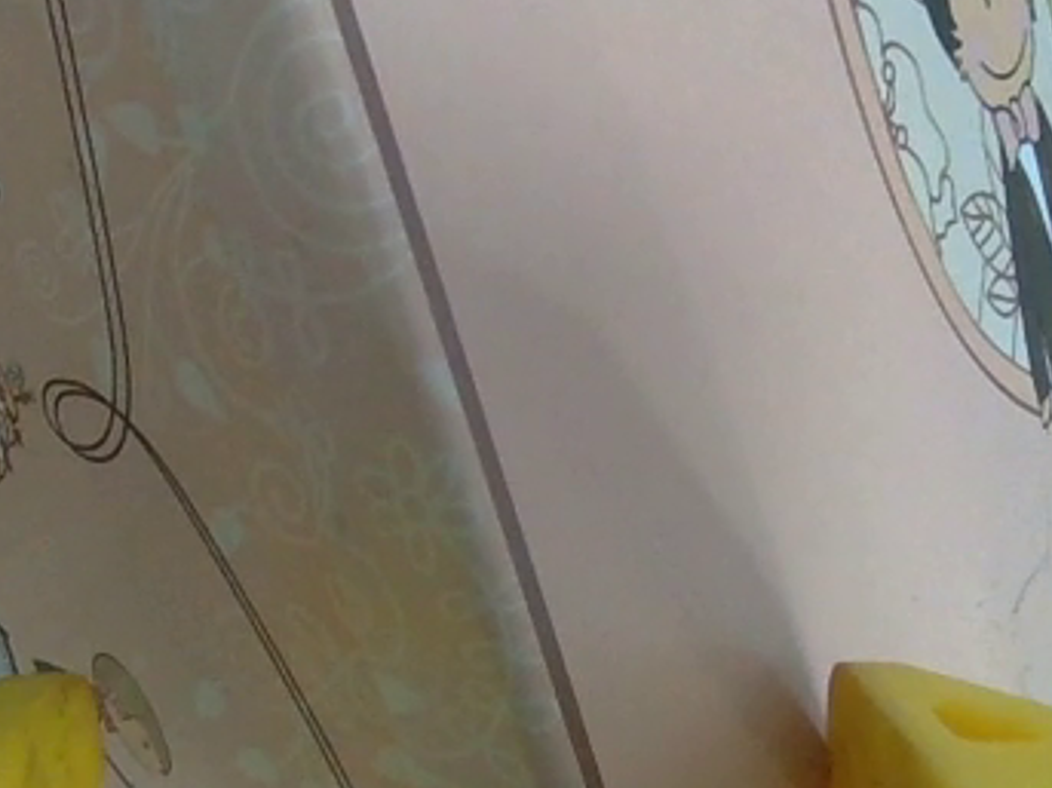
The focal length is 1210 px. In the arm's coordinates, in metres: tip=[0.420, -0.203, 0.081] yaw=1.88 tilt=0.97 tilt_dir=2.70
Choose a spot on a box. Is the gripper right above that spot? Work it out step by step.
Box: at (483, 305)
Spot straight below the gripper: (449, 736)
Error right in the image: about -0.017 m (measured parallel to the ground, though from here the point appears right of the landing spot)
Error up in the image: about 0.030 m
Image right, in the arm's axes = (cos(yaw), sin(yaw)) = (cos(1.88), sin(1.88)) = (-0.304, 0.953)
Image up, in the arm's axes = (-sin(yaw), cos(yaw)) = (-0.953, -0.304)
Move = error right * image right + error up * image up = -0.017 * (-0.304, 0.953) + 0.030 * (-0.953, -0.304) = (-0.023, -0.025) m
Goal = tip + move = (0.420, -0.203) + (-0.023, -0.025) = (0.397, -0.228) m
Length of the move = sqrt((-0.023)^2 + (-0.025)^2) = 0.034 m
Lined up (within 0.02 m)? 0.034 >= 0.02, so no
